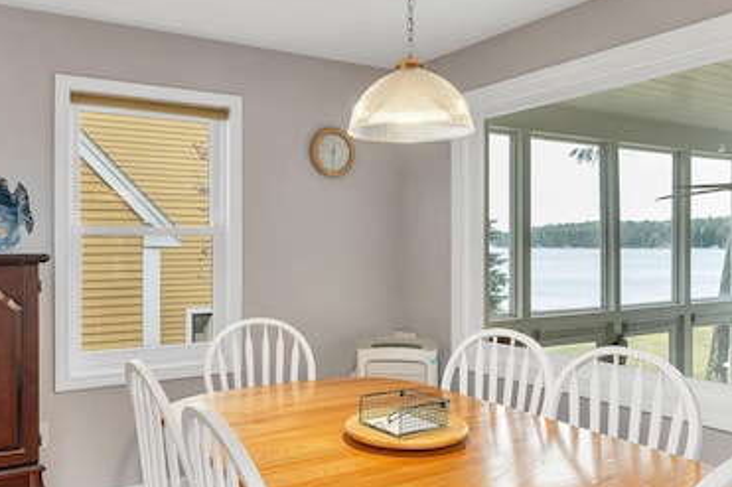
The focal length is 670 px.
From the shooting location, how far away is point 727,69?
2801mm

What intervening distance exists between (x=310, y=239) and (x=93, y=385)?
4.76ft

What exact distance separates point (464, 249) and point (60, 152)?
7.07 ft

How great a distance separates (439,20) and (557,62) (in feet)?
1.99

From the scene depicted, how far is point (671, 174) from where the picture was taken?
3.16 m

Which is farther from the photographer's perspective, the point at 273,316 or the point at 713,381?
the point at 273,316

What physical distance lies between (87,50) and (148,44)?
0.31m

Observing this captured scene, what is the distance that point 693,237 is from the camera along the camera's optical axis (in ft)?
9.98

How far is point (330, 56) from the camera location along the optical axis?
13.1 feet

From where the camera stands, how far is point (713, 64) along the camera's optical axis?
2.81 metres

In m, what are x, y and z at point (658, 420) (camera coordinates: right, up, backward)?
(0.88, -0.54, -2.06)

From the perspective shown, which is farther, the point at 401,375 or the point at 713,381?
the point at 401,375

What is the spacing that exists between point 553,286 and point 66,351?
8.48ft

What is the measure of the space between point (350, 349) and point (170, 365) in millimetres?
1110

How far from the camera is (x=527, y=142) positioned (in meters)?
3.90

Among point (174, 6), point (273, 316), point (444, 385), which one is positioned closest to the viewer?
point (444, 385)

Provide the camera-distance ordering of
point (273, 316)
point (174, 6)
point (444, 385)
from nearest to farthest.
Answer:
point (444, 385), point (174, 6), point (273, 316)

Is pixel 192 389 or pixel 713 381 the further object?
pixel 192 389

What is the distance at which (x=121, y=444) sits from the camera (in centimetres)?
329

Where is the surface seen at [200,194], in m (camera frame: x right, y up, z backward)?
(-0.92, 0.27, -3.73)

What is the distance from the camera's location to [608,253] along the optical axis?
11.6 feet

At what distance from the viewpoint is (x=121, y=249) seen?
136 inches

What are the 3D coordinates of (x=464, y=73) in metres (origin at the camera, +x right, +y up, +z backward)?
(0.54, 0.94, -3.93)
